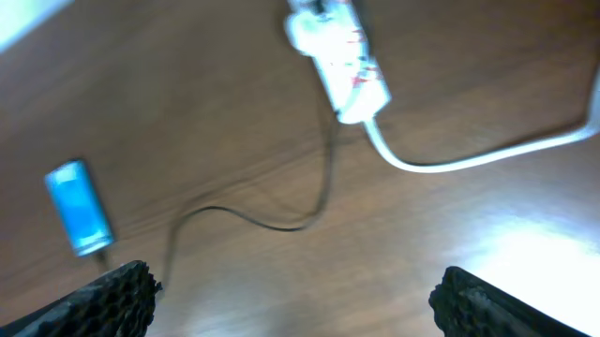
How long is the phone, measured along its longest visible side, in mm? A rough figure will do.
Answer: 160
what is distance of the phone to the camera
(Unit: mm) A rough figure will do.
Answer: 522
